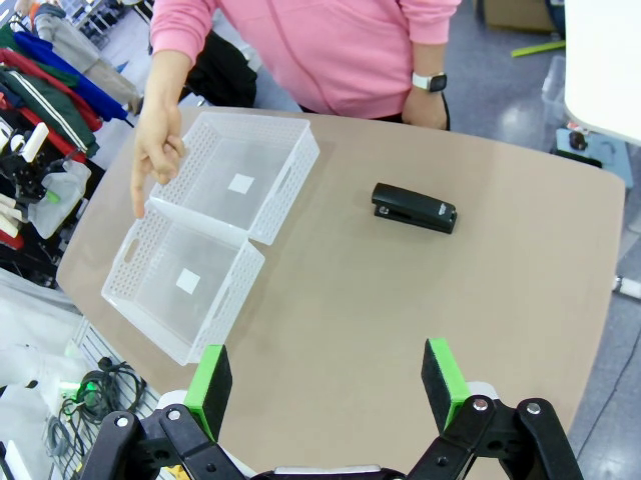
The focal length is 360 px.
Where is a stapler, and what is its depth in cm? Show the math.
Position in the image: (414, 207)
Edges: (372, 198), (455, 218)
Apparent span = sqrt((455 - 372)^2 + (218 - 198)^2) = 85 px
True span: about 11.6 cm
Distance = focal length * true span / apparent span = 360 * 11.6 / 85 = 49.1 cm
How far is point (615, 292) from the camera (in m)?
1.07
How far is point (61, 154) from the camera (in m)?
1.51
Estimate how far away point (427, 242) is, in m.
0.49
